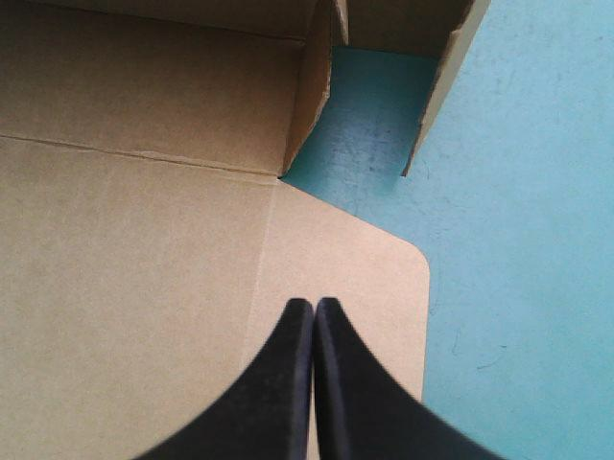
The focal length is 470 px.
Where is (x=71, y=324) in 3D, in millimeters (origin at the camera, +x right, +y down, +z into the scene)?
(-128, 64, 262)

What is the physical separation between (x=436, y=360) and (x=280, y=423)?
217mm

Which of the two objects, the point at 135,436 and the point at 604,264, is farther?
the point at 604,264

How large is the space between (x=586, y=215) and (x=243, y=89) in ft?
0.739

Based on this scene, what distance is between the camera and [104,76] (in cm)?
30.4

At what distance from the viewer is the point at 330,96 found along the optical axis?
0.307 m

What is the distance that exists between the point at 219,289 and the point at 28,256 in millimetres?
110

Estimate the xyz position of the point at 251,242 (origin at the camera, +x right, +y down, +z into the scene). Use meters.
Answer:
(-0.032, 0.021, 0.277)

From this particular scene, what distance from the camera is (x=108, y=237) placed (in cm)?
27.6

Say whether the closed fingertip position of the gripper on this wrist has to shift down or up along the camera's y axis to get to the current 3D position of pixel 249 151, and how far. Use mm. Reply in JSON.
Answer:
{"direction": "up", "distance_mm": 67}

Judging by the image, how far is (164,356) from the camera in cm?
25.8

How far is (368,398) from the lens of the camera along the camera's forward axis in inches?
2.97

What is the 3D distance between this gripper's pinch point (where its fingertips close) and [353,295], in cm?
15.2

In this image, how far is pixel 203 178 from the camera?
28.7 cm

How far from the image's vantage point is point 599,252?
0.929ft

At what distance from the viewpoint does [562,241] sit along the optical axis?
28.4cm

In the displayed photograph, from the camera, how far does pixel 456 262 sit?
0.279 meters

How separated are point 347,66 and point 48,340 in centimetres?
24.1

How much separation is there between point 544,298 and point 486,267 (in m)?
0.036

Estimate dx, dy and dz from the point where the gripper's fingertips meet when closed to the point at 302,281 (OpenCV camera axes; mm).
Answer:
(-3, 10, 150)

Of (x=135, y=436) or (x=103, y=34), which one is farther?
(x=103, y=34)

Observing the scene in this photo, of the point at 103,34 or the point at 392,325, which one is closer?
the point at 392,325

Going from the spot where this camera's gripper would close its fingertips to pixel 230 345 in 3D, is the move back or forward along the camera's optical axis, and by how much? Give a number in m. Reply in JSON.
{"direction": "forward", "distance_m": 0.139}

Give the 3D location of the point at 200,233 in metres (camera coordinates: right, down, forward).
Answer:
(-0.062, 0.015, 0.278)

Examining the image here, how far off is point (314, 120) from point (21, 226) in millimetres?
182
